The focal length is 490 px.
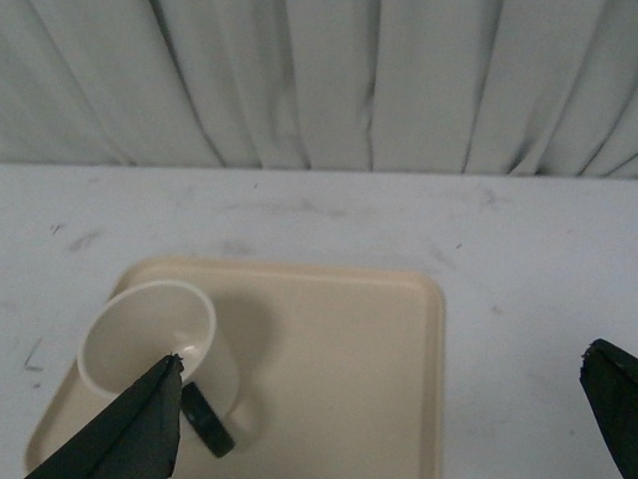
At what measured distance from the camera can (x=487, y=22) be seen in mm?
386

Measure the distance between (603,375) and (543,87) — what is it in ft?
1.266

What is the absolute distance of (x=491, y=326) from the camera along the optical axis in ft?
1.342

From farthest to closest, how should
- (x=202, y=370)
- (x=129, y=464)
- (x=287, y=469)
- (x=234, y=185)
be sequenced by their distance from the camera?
(x=234, y=185), (x=287, y=469), (x=202, y=370), (x=129, y=464)

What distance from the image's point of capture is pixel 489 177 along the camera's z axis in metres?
0.533

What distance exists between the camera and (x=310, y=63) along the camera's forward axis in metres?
0.433

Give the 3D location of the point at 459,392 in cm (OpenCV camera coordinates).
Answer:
(10.7, 11.7, 37.2)

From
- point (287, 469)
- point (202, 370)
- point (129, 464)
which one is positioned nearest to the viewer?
point (129, 464)

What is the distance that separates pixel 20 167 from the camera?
64.4 cm

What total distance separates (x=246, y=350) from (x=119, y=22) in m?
0.306

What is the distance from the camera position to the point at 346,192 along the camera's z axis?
0.541 meters

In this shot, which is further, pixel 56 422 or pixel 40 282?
pixel 40 282

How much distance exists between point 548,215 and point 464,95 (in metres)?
0.150

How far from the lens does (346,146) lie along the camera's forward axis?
20.62 inches

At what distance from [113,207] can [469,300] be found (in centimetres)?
40.5

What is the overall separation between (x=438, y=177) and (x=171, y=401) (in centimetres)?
48.5

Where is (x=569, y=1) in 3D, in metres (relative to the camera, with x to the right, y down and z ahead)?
(0.181, -0.172, 0.354)

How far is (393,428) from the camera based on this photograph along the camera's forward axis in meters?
0.357

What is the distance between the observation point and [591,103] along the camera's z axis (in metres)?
0.434

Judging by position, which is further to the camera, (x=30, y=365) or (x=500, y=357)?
(x=30, y=365)

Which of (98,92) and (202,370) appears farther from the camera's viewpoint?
(98,92)

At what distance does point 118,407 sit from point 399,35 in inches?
15.04

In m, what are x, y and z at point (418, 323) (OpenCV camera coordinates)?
(0.085, 0.072, 0.417)
